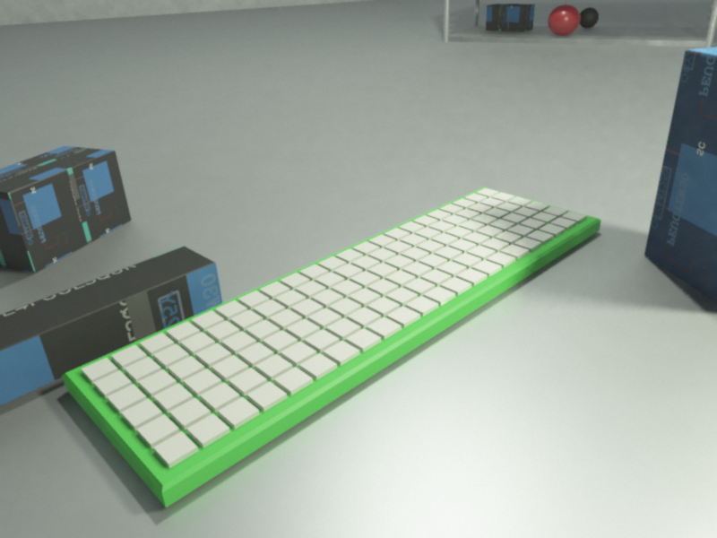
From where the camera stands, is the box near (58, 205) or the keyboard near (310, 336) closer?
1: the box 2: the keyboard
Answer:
2
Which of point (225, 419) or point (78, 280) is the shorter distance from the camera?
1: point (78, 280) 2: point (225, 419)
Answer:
2
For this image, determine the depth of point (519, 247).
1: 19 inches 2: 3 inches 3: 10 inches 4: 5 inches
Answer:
1
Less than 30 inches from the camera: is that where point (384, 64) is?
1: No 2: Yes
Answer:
1
